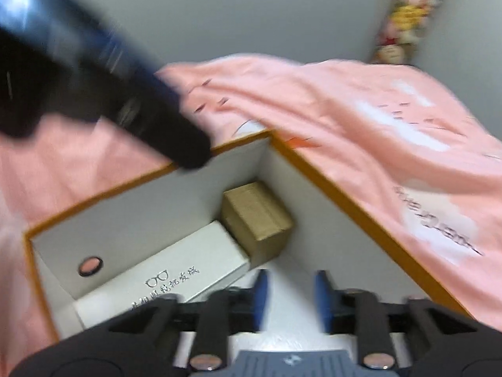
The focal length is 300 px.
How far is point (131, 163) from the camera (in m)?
0.28
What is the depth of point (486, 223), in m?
0.39
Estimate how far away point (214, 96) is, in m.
0.42
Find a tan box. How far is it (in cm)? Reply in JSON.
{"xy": [257, 221], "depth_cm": 26.3}
